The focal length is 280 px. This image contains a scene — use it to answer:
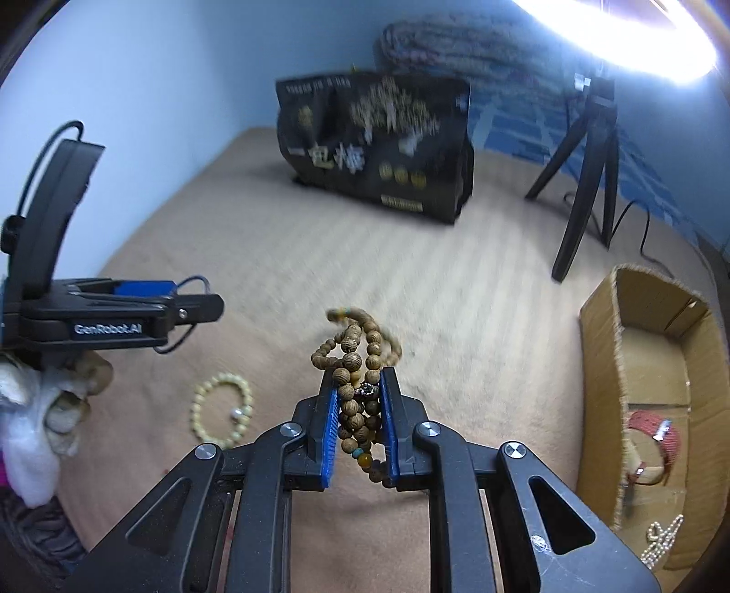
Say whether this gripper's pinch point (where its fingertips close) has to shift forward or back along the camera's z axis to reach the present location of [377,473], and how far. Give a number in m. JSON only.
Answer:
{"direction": "back", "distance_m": 0.027}

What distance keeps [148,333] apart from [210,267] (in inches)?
7.55

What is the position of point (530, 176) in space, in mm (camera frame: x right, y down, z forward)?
(245, -182, 317)

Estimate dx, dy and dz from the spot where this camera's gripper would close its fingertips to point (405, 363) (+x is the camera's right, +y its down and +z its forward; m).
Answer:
(0.032, 0.005, 0.062)

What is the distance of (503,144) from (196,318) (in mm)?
539

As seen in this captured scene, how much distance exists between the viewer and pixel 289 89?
254 mm

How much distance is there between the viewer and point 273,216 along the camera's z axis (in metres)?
0.314

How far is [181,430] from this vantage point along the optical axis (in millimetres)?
177

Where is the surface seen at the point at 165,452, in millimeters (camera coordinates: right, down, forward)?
(-159, 123, 166)

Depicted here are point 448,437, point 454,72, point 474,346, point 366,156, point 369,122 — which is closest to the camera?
point 448,437

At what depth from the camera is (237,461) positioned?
0.209 feet

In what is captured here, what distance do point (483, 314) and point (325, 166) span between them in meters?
0.239

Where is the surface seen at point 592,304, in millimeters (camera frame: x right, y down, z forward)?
(183, 1, 164)

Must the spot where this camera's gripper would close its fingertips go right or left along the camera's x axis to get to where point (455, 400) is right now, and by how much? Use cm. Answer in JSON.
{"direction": "right", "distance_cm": 6.3}

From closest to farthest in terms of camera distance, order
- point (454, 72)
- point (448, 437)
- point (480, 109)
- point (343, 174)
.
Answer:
point (448, 437), point (343, 174), point (480, 109), point (454, 72)

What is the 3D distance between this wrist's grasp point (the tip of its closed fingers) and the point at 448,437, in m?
0.064

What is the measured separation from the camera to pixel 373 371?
0.116m

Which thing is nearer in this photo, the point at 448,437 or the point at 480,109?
the point at 448,437

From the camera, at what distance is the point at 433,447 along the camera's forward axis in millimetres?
67

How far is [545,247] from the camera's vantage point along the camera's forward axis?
240mm

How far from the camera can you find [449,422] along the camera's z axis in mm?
163

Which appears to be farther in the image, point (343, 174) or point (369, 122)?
point (343, 174)

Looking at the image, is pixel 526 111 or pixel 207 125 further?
pixel 526 111

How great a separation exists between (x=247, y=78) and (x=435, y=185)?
0.527 metres

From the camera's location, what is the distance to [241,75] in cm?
41.1

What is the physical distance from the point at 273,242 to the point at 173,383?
0.176m

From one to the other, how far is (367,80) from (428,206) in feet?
0.465
